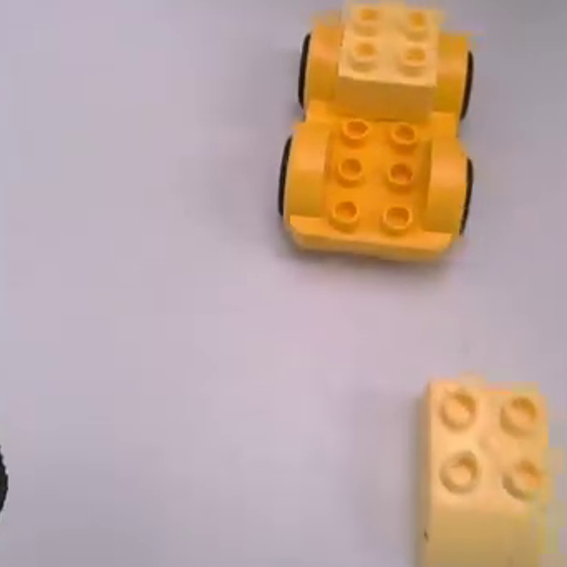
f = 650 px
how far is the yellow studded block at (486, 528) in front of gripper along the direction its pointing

40 millimeters

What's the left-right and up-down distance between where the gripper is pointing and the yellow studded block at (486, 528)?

42 millimeters right, 68 millimeters down

